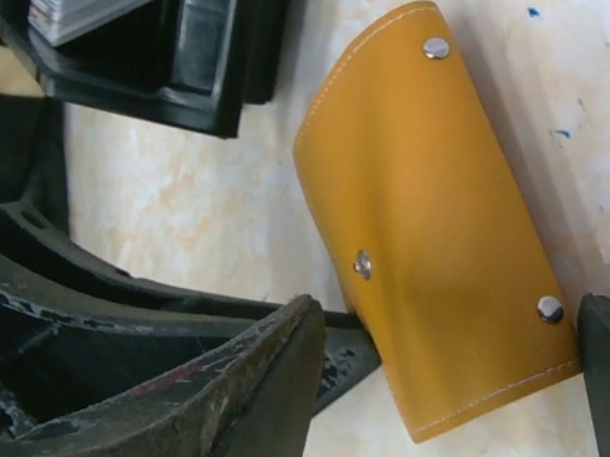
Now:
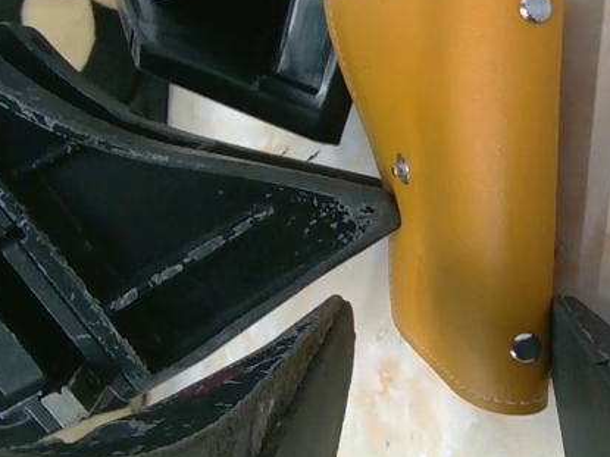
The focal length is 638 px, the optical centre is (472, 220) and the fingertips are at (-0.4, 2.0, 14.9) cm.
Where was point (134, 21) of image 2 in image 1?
[37, 62]
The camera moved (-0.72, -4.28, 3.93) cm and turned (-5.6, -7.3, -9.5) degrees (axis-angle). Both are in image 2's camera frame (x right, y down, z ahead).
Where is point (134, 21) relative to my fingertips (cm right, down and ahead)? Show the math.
Same point in image 1: (37, 62)
Lens distortion: small
With the camera's turn undone = (37, 62) rotated by (5.6, 7.3, 9.5) degrees = (170, -53)
Parallax in y = -53 - 21 = -74 px
Pixels from centre = -53 - 220 = -273 px
Depth = (focal length * move down - pixels from centre * move ahead) / parallax = (638 * (-4.28) - (-273) * 3.93) / (-74) = (-2730.64 - (-1072.89)) / (-74) = -1657.75 / (-74) = 22.4 cm
Right of the camera: about -12.0 cm
Down from the camera: about -7.1 cm
From the fingertips = (right, down, depth) - fingertips = (-12.0, -7.1, 22.4) - (-0.4, 2.0, 14.9) = (-11.6, -9.1, 7.5) cm
Would closing now pinch that exact spot? no
